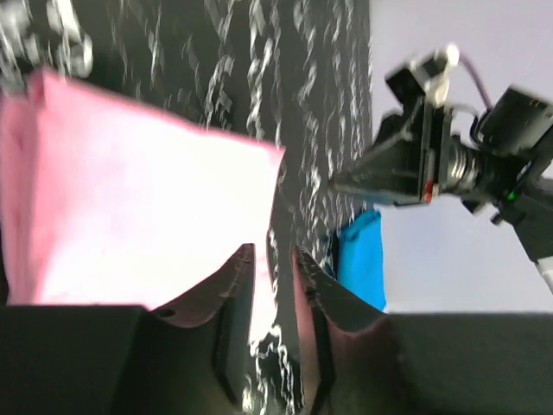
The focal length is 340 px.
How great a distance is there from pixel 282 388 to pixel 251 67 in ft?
1.393

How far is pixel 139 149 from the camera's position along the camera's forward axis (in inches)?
9.48

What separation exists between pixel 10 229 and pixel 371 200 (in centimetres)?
27.8

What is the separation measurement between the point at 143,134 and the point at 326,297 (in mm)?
204

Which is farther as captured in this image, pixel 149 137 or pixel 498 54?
pixel 498 54

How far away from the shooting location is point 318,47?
0.476 metres

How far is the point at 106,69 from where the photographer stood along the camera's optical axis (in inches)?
9.21

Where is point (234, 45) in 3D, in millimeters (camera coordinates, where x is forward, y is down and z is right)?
(337, -166, -44)

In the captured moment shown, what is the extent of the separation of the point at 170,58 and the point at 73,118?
112 millimetres

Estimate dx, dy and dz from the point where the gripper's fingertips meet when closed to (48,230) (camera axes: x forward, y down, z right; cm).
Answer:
(4.2, -0.8, -12.9)

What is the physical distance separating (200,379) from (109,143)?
203 millimetres

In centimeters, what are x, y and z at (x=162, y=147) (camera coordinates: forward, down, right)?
(25.7, -4.8, -8.9)

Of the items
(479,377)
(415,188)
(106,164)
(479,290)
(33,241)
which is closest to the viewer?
(479,377)

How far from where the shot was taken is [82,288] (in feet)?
0.671

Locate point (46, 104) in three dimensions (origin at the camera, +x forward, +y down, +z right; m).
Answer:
(0.185, -0.059, -0.128)

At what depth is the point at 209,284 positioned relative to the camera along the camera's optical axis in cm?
9.7

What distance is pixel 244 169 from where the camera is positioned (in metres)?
0.335

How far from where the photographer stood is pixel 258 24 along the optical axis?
0.365 m

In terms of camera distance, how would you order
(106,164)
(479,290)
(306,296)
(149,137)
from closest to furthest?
(306,296) < (106,164) < (149,137) < (479,290)

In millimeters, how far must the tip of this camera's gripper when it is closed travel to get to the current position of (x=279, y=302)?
315

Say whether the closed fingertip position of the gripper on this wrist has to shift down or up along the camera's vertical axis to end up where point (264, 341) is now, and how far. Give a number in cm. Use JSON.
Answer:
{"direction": "down", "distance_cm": 14.7}

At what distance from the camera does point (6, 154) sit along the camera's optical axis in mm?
184

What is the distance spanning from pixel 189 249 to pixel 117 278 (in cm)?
6.5

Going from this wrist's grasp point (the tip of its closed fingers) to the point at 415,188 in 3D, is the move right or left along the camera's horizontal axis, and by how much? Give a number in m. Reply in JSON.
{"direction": "right", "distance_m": 0.129}

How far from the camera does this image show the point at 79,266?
0.666 feet

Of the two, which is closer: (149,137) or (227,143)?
(149,137)

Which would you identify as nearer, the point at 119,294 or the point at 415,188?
the point at 119,294
